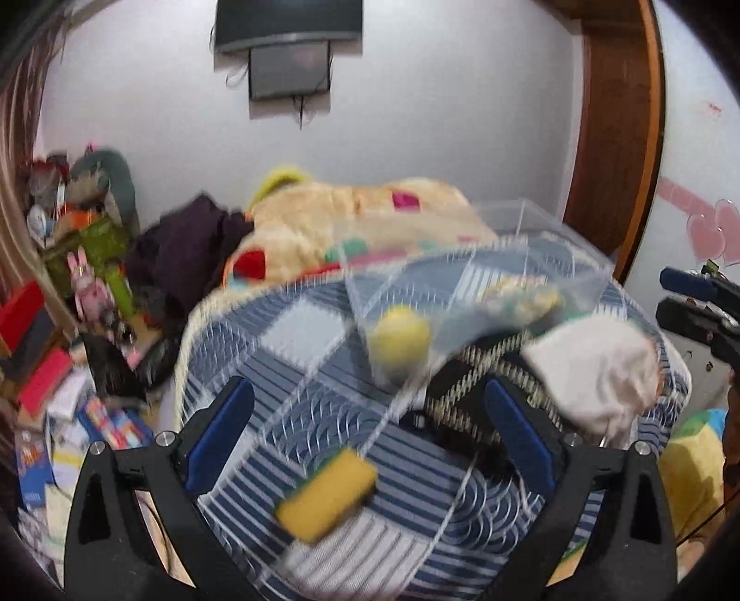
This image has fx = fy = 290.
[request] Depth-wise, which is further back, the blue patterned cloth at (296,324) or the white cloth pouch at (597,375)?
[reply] The blue patterned cloth, by depth.
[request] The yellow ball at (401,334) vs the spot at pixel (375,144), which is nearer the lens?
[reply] That's the yellow ball at (401,334).
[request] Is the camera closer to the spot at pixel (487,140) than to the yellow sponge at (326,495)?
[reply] no
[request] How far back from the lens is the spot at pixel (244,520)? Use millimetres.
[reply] It's about 135mm away.
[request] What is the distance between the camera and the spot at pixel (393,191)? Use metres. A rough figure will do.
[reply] 0.80m, roughly.
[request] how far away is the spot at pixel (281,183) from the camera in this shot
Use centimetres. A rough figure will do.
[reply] 137cm.
